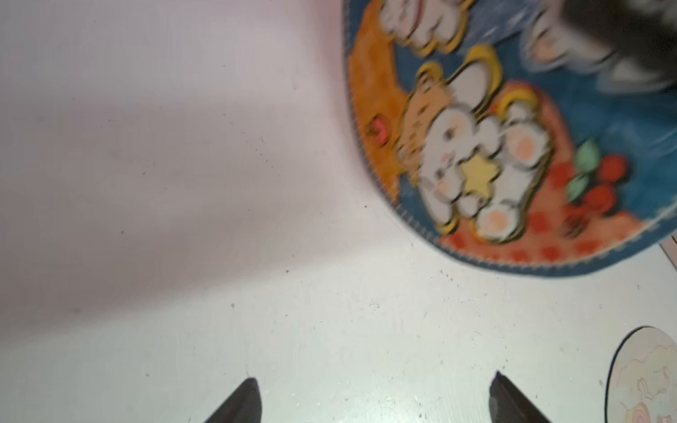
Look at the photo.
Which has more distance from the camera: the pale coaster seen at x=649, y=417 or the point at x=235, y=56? the pale coaster seen at x=649, y=417
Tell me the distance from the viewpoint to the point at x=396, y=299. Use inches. roughly 8.6 inches
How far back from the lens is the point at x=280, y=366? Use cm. roughly 18.7 centimetres
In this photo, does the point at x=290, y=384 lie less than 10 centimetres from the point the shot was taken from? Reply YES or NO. NO
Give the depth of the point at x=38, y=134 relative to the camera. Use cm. roughly 17.6 centimetres
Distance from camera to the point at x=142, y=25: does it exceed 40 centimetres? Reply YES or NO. NO
